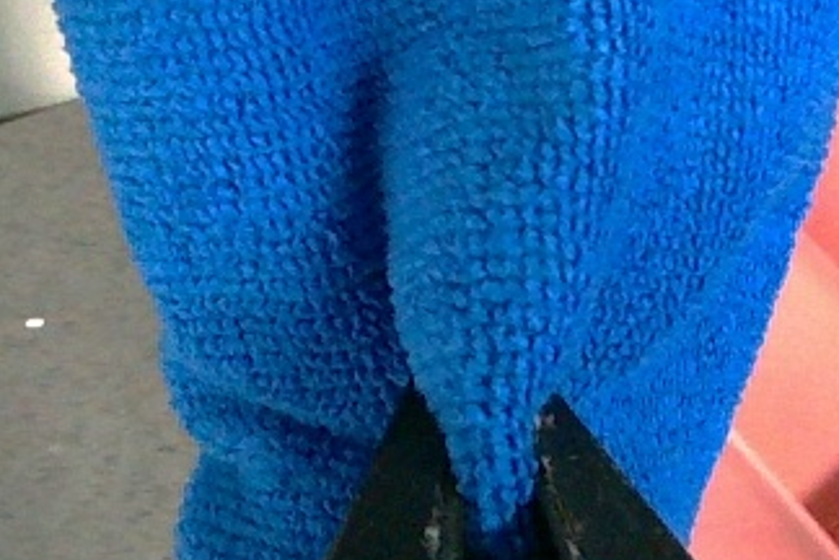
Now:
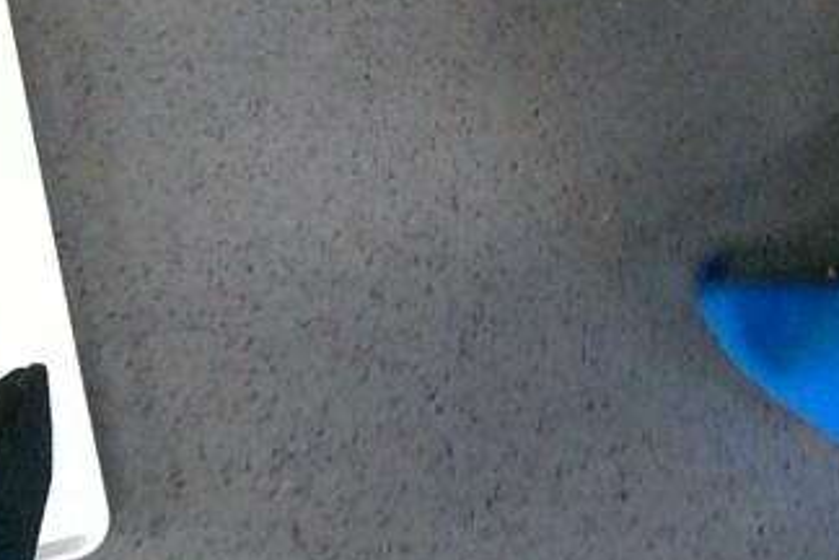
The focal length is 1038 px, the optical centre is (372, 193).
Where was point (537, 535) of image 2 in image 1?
out of view
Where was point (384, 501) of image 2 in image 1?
out of view
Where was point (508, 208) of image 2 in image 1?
out of view
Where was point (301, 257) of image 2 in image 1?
out of view
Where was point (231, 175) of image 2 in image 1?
out of view
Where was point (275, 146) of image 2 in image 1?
out of view
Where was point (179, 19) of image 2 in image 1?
out of view
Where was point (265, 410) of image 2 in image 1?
out of view
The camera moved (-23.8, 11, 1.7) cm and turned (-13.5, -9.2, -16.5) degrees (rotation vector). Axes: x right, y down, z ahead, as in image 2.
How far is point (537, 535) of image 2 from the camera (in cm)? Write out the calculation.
In image 1: out of view, so can't triangulate
Depth ≈ 35.8 cm
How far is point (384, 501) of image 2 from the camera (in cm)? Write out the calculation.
In image 1: out of view, so can't triangulate
Depth ≈ 34.9 cm
